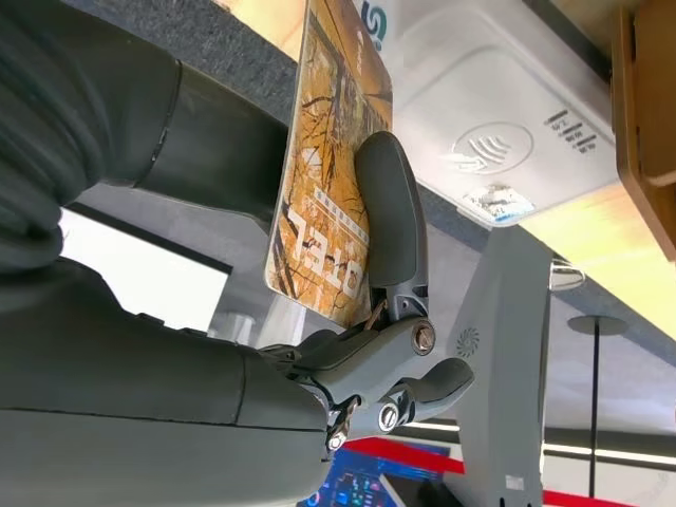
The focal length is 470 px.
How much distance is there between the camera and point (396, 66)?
0.424ft

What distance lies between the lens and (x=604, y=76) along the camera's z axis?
0.133 meters

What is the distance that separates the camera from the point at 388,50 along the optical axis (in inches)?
4.95

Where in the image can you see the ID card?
(329, 180)

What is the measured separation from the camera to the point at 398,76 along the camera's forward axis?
132mm

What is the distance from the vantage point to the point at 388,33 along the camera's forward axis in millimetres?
122
